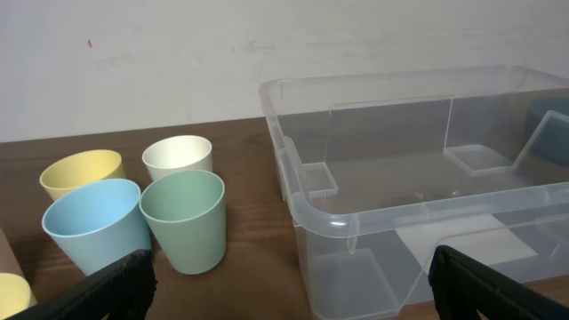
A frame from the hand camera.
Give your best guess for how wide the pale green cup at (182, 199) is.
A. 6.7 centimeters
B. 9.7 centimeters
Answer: A.
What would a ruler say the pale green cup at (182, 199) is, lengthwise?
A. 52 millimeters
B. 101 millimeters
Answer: B.
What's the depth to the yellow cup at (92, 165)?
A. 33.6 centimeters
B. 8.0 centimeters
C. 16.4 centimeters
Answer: A.
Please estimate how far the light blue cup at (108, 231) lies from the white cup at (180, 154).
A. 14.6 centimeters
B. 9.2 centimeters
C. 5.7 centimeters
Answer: A.
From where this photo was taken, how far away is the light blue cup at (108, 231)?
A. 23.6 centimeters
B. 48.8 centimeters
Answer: A.
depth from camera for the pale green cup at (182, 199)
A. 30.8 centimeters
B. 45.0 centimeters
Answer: A.
